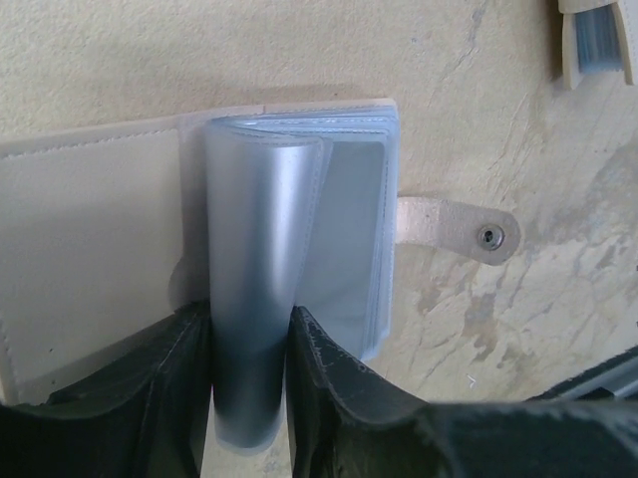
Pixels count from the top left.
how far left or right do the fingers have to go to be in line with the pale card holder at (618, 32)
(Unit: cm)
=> right by 15.4 centimeters
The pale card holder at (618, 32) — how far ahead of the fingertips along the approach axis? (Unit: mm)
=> 105 millimeters
